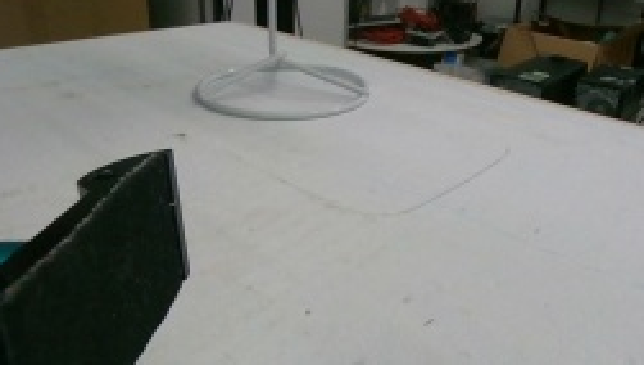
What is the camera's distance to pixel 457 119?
39.7cm

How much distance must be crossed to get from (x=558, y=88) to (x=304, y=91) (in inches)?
54.03

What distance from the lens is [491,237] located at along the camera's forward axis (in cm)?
25.4

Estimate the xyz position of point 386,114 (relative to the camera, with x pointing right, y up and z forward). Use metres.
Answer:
(0.048, 0.050, 0.408)

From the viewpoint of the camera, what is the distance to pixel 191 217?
27.5cm

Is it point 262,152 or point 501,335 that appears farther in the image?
point 262,152

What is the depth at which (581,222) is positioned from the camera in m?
0.26

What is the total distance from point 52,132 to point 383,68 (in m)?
0.28

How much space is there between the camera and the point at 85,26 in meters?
1.89

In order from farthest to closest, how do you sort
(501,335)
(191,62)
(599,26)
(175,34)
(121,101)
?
(599,26), (175,34), (191,62), (121,101), (501,335)

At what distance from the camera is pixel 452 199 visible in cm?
28.7

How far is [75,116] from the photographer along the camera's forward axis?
40.1 cm

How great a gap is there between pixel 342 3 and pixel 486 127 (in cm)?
233.1

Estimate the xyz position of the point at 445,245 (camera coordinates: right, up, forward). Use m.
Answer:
(0.056, -0.028, 0.249)

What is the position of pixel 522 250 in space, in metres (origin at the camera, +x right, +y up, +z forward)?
(0.090, -0.031, 0.244)

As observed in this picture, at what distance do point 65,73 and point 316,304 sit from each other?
1.253 ft

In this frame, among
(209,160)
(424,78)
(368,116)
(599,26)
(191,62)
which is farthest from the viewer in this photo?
(599,26)

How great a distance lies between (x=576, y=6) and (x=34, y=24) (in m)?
2.70

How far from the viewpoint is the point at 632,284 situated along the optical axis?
8.67 inches

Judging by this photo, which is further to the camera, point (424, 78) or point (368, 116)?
point (424, 78)

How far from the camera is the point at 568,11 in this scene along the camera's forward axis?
10.071 ft

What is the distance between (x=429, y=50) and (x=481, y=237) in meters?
2.84
